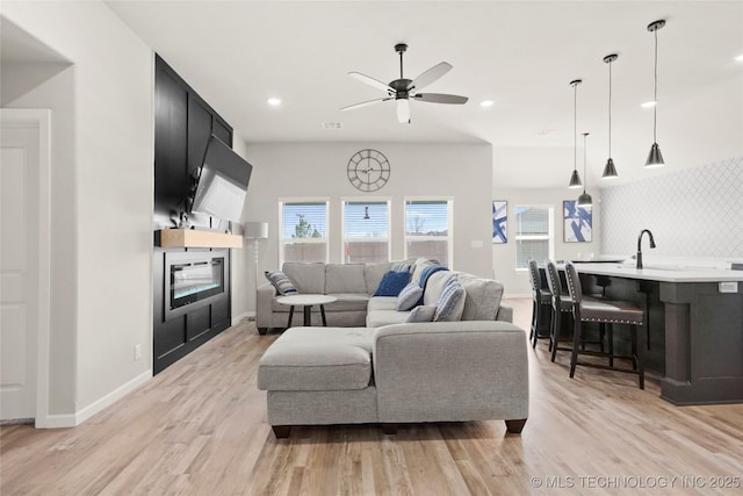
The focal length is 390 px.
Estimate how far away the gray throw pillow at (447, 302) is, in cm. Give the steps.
Edge pixels: (457, 277), (445, 321)
Real span ~ 29.4 cm
Apparent span = sqrt((457 - 445)**2 + (321 - 277)**2) = 46 px
Depth = focal length * real span / apparent span = 390 * 29.4 / 46 = 249.3 cm
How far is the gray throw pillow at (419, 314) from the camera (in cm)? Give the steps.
Edge pixels: (408, 314), (435, 313)
Real span ~ 17.5 cm
Apparent span = sqrt((435 - 408)**2 + (314 - 313)**2) = 27 px
Depth = focal length * real span / apparent span = 390 * 17.5 / 27 = 252.8 cm
